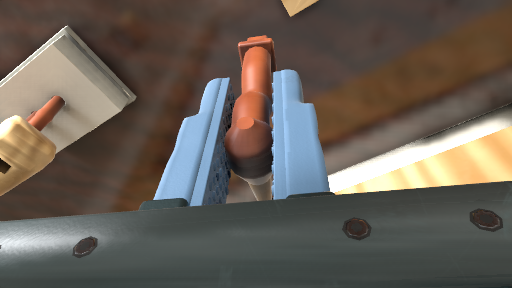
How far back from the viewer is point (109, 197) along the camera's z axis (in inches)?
17.71

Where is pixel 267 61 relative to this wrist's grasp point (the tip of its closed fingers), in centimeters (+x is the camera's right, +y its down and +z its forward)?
(0.6, -1.8, 1.3)

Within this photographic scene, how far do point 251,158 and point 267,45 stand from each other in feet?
0.266

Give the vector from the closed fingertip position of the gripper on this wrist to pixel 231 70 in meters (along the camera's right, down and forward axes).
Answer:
(-0.024, -0.050, 0.183)

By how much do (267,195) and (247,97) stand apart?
40mm

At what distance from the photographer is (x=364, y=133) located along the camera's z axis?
373 millimetres

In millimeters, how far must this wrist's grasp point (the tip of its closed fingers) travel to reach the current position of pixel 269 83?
10

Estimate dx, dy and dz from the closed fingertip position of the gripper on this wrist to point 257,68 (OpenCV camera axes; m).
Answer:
(0.001, -0.013, 0.005)

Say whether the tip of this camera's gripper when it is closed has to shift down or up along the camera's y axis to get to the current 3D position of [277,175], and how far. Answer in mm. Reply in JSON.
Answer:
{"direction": "down", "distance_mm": 30}

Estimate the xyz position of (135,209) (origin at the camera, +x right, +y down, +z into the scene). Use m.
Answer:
(-0.162, 0.088, 0.462)

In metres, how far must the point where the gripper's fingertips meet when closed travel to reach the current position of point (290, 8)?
0.155

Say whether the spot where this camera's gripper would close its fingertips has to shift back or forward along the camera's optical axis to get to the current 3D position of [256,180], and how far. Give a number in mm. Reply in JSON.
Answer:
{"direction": "back", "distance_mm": 29}

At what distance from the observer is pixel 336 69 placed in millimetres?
330

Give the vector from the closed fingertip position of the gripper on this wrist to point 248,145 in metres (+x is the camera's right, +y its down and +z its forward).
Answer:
(-0.002, 0.022, -0.039)

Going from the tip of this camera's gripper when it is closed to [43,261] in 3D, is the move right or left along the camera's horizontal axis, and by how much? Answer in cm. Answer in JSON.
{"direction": "left", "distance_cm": 3.9}

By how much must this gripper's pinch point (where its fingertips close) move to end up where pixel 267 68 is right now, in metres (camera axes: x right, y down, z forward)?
(0.006, -0.013, 0.008)

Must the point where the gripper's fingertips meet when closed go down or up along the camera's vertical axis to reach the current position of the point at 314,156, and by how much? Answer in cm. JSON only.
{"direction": "down", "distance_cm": 2.5}

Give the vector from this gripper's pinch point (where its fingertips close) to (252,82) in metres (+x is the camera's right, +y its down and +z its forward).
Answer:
(-0.001, -0.006, 0.002)

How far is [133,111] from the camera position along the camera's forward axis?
367mm
